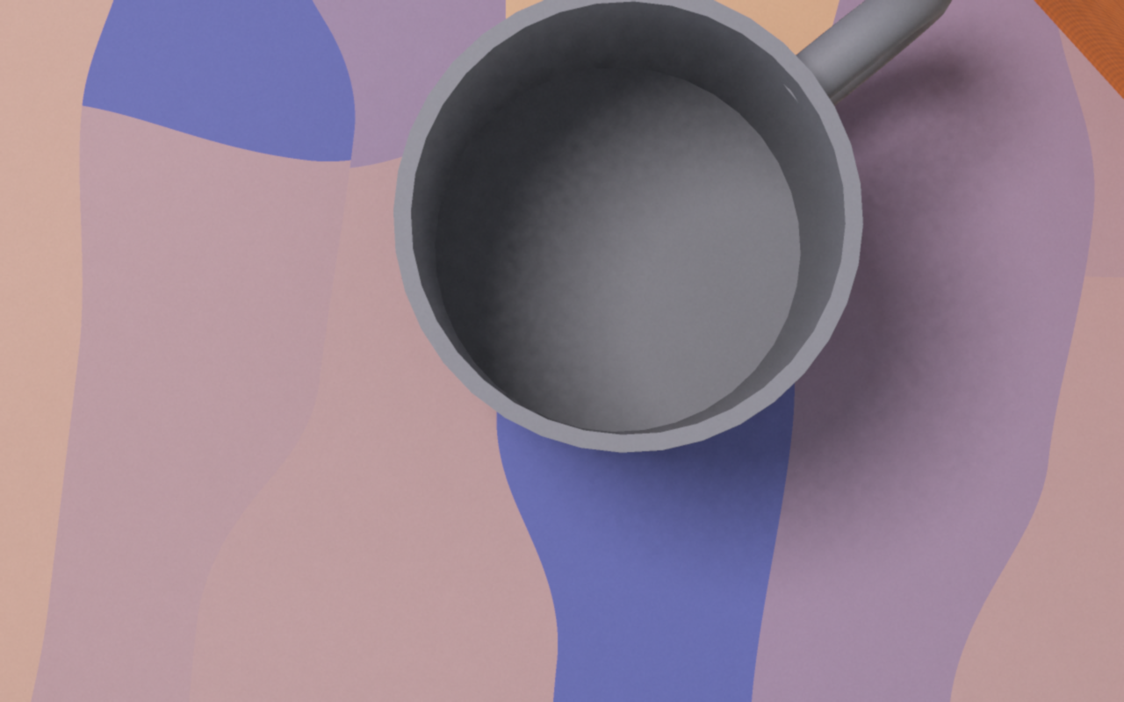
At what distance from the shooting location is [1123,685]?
1.506ft

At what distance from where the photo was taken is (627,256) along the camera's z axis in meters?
0.458

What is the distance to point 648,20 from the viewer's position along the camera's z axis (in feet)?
1.320

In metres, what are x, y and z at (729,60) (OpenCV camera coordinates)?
(0.031, -0.054, 0.415)

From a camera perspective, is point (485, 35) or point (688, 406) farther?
point (688, 406)

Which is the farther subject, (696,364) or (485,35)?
(696,364)

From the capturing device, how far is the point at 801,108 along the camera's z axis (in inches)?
15.63

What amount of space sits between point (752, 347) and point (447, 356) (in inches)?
3.69

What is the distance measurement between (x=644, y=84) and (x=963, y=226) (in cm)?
7.2

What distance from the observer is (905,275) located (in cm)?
46.1

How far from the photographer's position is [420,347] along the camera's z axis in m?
0.461

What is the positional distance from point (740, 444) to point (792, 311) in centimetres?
3.1

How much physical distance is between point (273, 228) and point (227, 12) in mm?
46

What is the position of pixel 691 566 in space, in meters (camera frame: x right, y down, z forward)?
(0.027, 0.044, 0.460)

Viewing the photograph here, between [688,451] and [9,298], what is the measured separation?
14.3 centimetres

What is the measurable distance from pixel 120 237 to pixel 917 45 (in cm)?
16.9

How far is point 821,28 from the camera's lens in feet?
1.519

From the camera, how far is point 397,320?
1.513 ft

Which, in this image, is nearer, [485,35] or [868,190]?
[485,35]

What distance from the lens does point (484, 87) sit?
1.362 ft

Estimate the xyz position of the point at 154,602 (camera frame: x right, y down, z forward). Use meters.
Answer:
(-0.083, 0.052, 0.460)
